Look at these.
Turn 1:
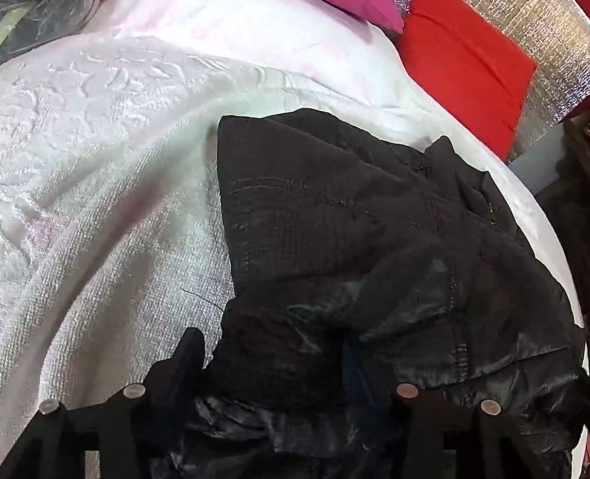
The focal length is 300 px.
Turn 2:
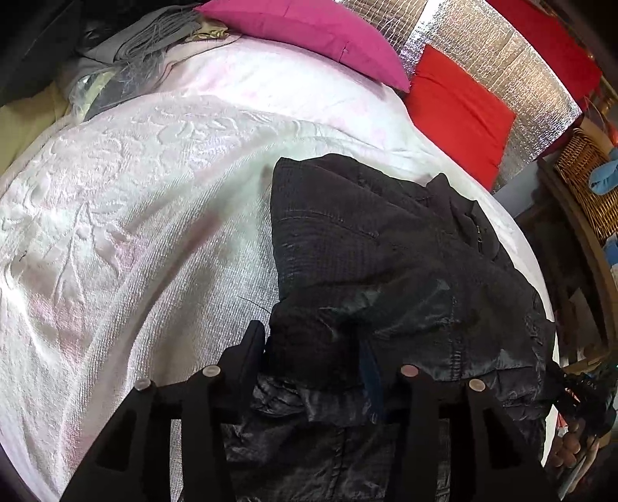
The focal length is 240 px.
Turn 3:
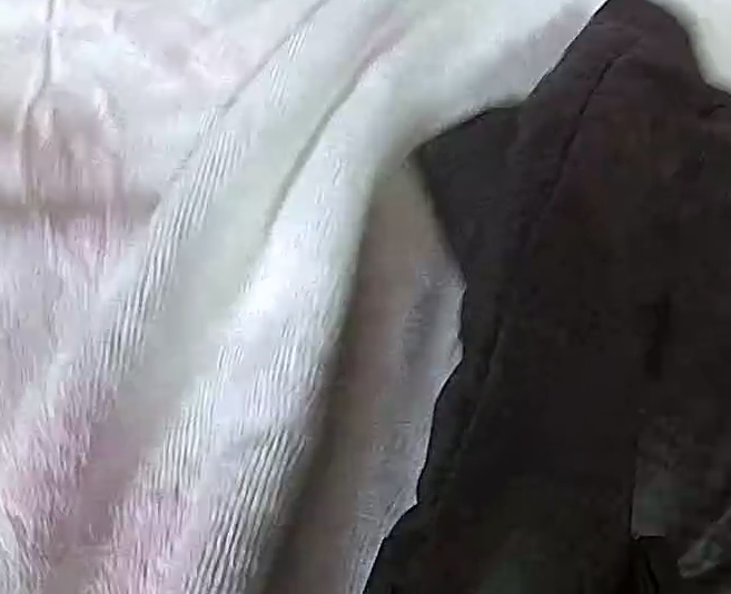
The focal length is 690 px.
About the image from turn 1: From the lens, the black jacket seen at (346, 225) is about 0.145 m away.
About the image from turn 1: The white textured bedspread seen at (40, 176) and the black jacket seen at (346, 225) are 0.183 m apart.
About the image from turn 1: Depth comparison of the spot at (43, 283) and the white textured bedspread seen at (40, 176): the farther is the white textured bedspread seen at (40, 176).
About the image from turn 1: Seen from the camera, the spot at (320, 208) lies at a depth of 0.148 m.
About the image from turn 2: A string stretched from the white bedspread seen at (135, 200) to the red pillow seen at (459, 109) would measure 0.793 m.
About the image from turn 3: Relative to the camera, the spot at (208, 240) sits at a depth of 0.158 m.
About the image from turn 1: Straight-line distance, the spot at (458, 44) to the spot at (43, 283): 0.829 m.
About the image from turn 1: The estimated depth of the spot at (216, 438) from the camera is 0.095 m.
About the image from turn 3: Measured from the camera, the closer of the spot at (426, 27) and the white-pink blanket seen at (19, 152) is the white-pink blanket seen at (19, 152).
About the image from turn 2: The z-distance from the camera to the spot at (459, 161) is 0.519 m.
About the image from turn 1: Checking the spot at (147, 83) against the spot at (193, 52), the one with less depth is the spot at (147, 83).
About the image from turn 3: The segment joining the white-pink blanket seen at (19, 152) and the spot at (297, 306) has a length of 0.094 m.
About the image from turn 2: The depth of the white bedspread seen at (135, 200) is 0.149 m.
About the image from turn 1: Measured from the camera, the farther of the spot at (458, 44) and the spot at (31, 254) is the spot at (458, 44).
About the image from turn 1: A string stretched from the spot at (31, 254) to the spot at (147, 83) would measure 0.180 m.
